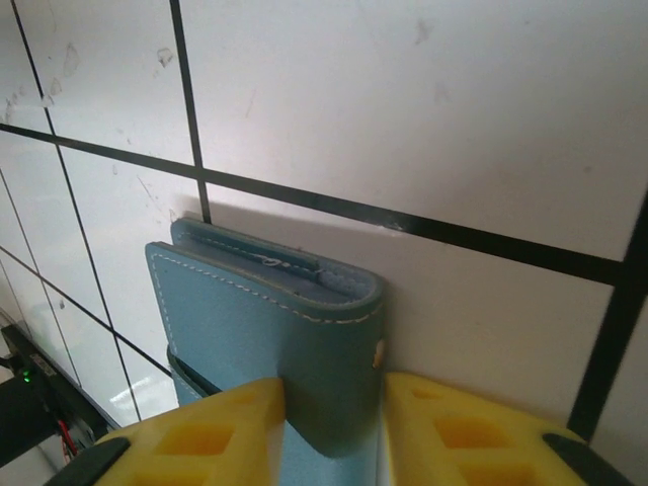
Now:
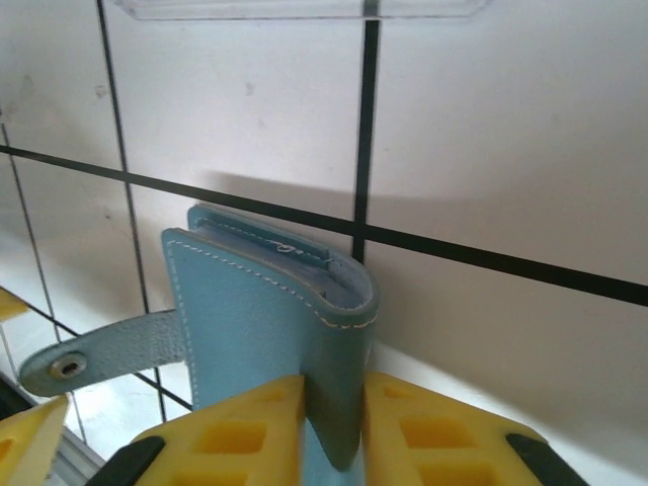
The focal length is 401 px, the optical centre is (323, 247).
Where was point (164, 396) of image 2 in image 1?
hidden
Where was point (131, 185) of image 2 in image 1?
[207, 184]
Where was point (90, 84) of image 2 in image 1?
[151, 47]
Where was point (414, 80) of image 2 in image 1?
out of view
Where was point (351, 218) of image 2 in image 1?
[618, 254]
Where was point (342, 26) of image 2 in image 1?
out of view
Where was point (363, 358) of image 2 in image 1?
moved
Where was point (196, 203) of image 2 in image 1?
[308, 212]
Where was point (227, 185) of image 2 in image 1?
[363, 189]
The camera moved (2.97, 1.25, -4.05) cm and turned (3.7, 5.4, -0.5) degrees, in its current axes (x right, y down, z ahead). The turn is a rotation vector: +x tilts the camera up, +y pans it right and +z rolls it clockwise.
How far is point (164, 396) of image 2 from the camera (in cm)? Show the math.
Same point in image 1: hidden, so can't triangulate
Depth by eye ≈ 18.8 cm
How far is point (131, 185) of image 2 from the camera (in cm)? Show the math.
Same point in image 1: (207, 184)
Lens distortion: small
Without the rotation = (207, 184) rotated by (-3.7, -5.4, 0.5) degrees = (166, 208)
Shift in x = 166 − 131 = 35 px
Pixels from centre = 166 − 323 = -157 px
Depth = (focal length × move right − pixels from centre × move ahead) ÷ shift = (401 × 2.97 − (-157) × (-4.05)) ÷ 35 = (1190.97 − 635.85) ÷ 35 = 555.12 ÷ 35 = 15.9 cm
